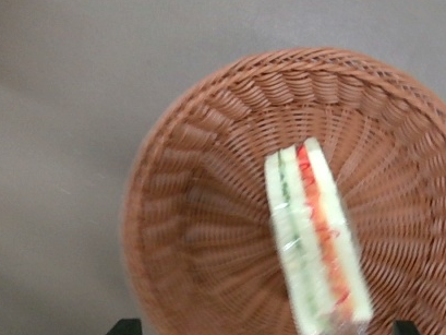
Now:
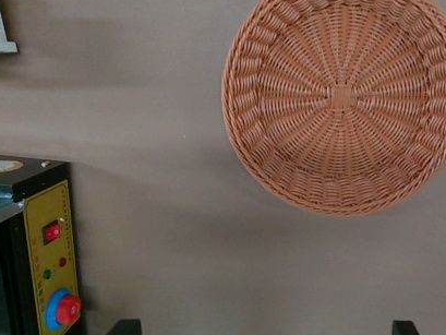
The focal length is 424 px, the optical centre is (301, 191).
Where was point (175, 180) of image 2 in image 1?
[25, 246]
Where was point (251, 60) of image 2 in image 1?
[200, 131]
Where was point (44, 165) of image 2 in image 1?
out of view
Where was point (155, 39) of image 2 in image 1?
[78, 45]
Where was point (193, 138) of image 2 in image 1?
[78, 199]
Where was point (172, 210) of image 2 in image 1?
[4, 286]
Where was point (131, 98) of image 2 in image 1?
[8, 109]
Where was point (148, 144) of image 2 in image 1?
[7, 182]
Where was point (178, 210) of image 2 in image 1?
[13, 289]
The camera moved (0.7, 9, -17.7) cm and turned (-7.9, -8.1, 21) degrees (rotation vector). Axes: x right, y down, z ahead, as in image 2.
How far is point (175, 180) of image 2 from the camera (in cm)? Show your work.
Same point in image 1: (25, 246)
Lens distortion: small
Without the rotation = (25, 246) rotated by (7.9, 8.1, -21) degrees = (131, 263)
Shift in y = 263 - 180 = 83 px
Pixels from centre = 263 - 191 = 72 px
Depth = (focal length * move down - pixels from centre * move ahead) / shift = (424 * 9 - 72 * (-17.7)) / 83 = (3816 - (-1274.4)) / 83 = 5090.4 / 83 = 61.3 cm
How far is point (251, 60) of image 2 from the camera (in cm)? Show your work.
Same point in image 1: (200, 131)
Lens distortion: small
Without the rotation = (200, 131) rotated by (7.9, 8.1, -21) degrees = (234, 103)
Shift in y = 103 - 60 = 43 px
Pixels from centre = 103 - 191 = -88 px
Depth = (focal length * move down - pixels from centre * move ahead) / shift = (424 * 9 - (-88) * (-17.7)) / 43 = (3816 - 1557.6) / 43 = 2258.4 / 43 = 52.5 cm
